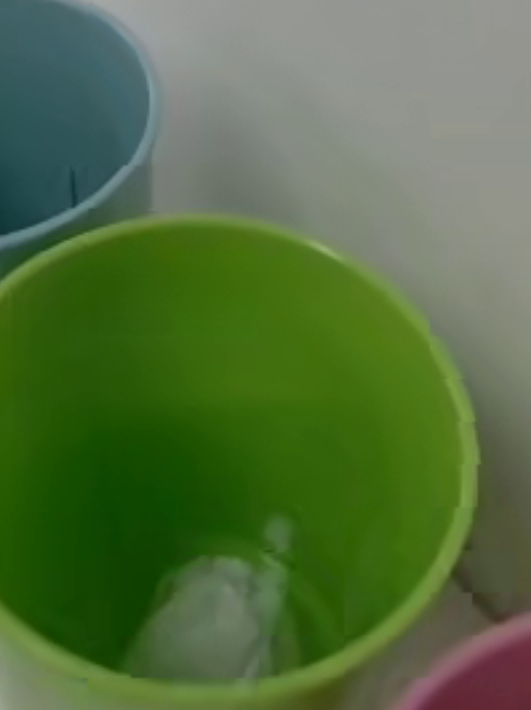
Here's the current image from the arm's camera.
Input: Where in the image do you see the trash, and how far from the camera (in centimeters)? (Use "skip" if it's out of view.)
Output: (209, 617), 48.2 centimeters
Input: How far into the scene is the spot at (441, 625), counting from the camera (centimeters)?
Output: 53.8 centimeters from the camera.
